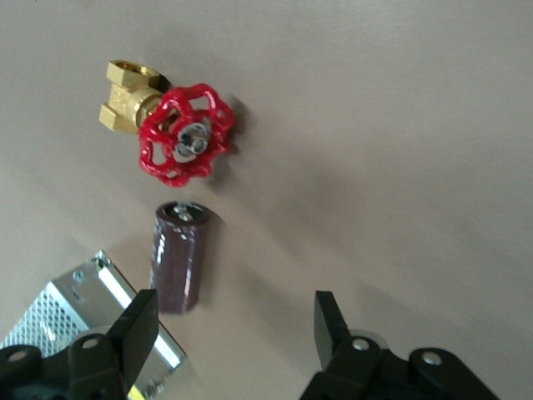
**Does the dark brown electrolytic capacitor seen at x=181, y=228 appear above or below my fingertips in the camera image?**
Above

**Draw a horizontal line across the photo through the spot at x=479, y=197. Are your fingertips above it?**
No

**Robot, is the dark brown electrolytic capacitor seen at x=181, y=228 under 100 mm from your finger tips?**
Yes

